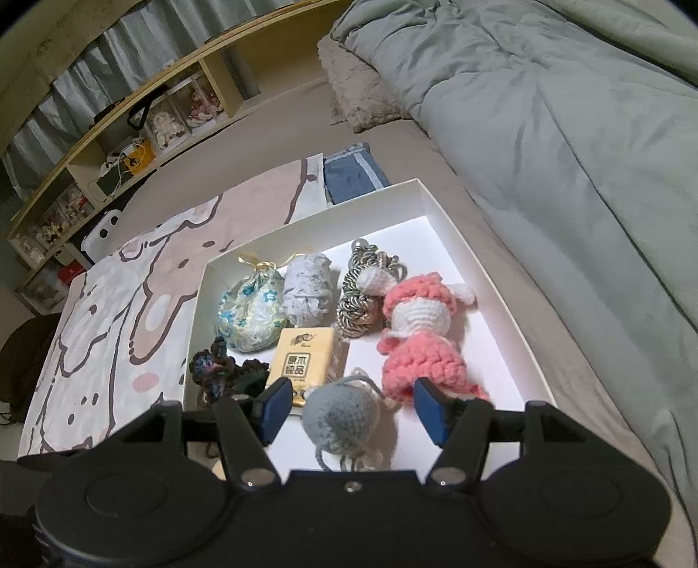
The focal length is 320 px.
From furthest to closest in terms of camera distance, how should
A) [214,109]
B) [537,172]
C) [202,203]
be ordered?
1. [214,109]
2. [202,203]
3. [537,172]

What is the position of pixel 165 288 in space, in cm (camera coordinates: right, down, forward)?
(-30.2, -2.3, 45.1)

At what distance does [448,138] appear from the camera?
1.292ft

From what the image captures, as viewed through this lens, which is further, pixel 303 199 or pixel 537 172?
pixel 303 199

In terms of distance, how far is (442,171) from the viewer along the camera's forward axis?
44.2 cm

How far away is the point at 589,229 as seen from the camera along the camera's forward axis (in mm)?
219

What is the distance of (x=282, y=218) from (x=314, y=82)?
2.422ft

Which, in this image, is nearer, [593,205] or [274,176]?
[593,205]

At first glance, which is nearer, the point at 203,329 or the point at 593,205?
the point at 593,205

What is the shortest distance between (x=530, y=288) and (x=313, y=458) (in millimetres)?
249

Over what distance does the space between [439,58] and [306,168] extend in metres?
0.299

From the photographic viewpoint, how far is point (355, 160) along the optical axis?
1.591 feet

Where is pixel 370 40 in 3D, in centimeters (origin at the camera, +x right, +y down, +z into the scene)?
(2.8, -52.6, 49.3)

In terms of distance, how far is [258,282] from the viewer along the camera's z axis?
0.341 meters

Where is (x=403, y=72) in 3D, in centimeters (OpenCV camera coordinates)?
(8.1, -39.6, 45.3)

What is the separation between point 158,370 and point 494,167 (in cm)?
47.2

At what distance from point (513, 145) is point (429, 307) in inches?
8.41

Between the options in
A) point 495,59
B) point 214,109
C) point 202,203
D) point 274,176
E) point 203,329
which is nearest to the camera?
point 203,329

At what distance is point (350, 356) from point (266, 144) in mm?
659

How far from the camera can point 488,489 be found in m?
0.049

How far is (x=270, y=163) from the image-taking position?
2.095ft

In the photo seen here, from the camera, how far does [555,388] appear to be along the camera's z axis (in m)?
0.218

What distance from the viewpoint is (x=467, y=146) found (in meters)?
0.355
